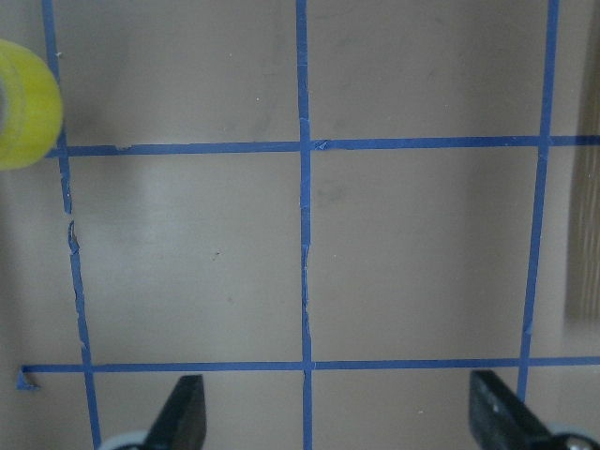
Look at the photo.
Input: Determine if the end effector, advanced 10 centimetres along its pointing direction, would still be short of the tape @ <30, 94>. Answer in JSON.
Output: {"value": true}
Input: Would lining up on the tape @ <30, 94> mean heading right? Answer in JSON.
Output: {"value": false}
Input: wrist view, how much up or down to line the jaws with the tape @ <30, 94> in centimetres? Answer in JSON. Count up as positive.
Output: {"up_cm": 14.2}
